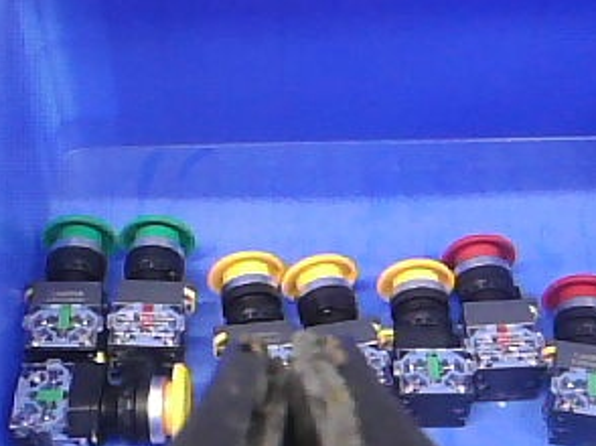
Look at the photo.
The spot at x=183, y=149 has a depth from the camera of 0.585 m.
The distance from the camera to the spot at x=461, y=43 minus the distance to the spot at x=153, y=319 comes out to 0.076 m.
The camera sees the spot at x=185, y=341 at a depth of 0.488 m.
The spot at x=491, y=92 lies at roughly 0.568 m from the camera.
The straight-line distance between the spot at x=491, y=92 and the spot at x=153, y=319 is 0.239 m.
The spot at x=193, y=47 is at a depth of 0.533 m.
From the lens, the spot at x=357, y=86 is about 0.560 m away.
